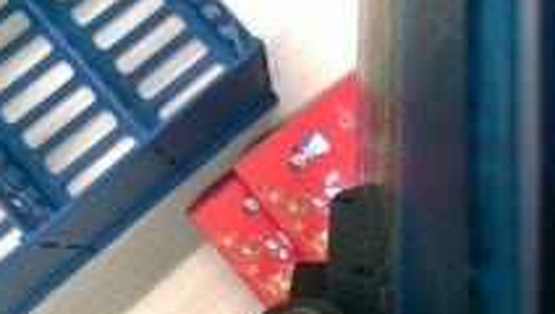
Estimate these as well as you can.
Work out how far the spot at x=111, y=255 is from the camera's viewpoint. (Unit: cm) 40.9cm
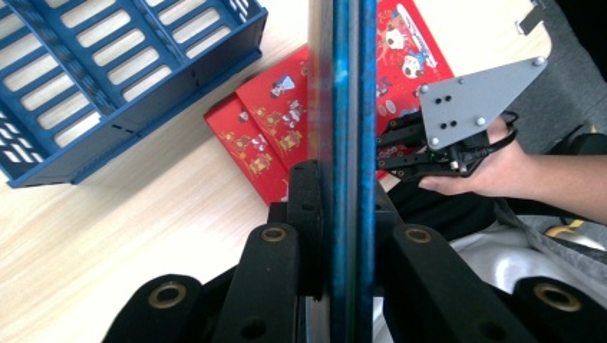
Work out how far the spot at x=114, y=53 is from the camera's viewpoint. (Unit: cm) 33.6cm
